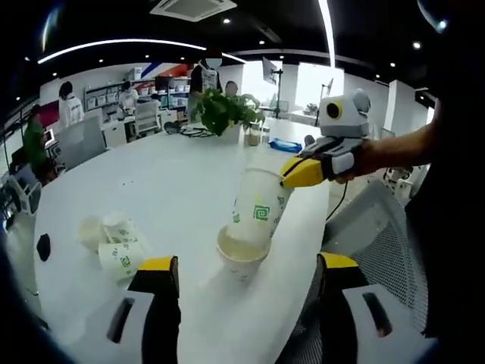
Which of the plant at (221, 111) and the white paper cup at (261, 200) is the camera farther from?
the plant
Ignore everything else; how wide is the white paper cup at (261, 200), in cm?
around 5.8 cm
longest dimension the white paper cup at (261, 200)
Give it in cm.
around 8.6 cm
